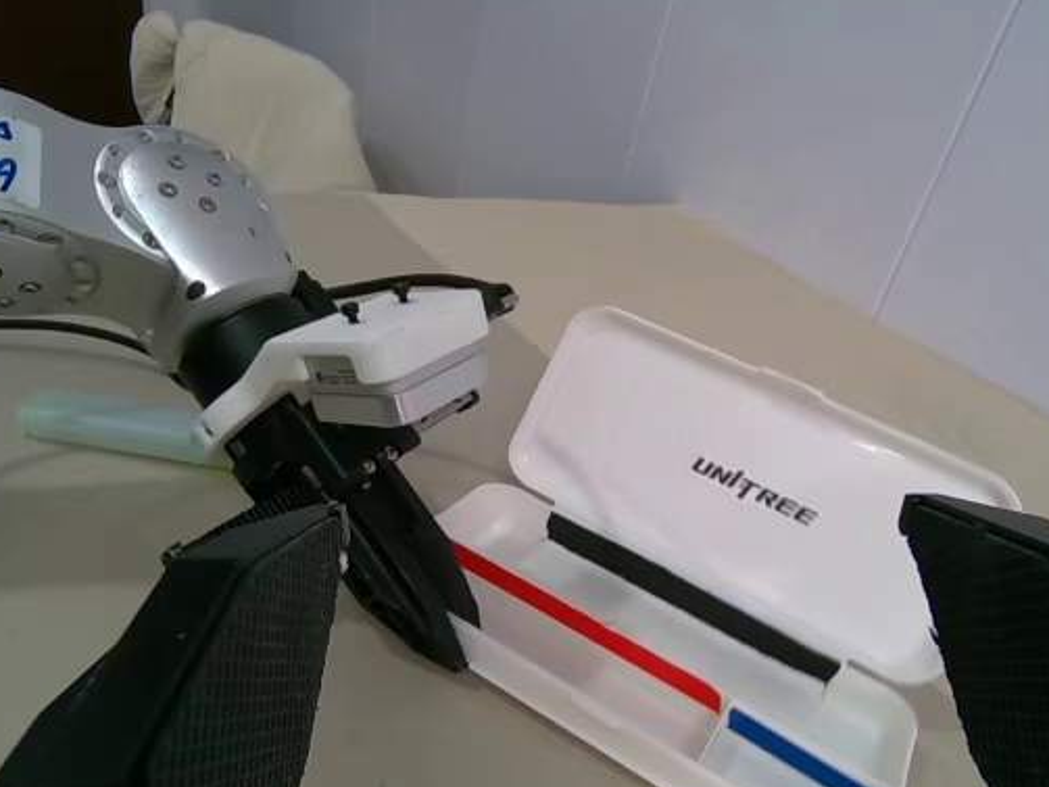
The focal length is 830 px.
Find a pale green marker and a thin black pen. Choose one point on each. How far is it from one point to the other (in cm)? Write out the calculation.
Pale green marker: pixel (101, 420), depth ~ 33.9 cm
Thin black pen: pixel (687, 598), depth ~ 33.6 cm
Offset across the image ~ 25.2 cm
Depth offset = 33.9 - 33.6 = 0.3 cm
Straight-line distance = sqrt(offset across the image**2 + depth offset**2) = sqrt(25.2**2 + 0.3**2) = 25.2 cm
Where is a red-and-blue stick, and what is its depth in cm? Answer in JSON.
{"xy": [595, 629], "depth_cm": 30.3}
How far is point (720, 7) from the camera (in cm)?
75.5
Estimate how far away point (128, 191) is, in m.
0.245
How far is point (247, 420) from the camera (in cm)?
24.7
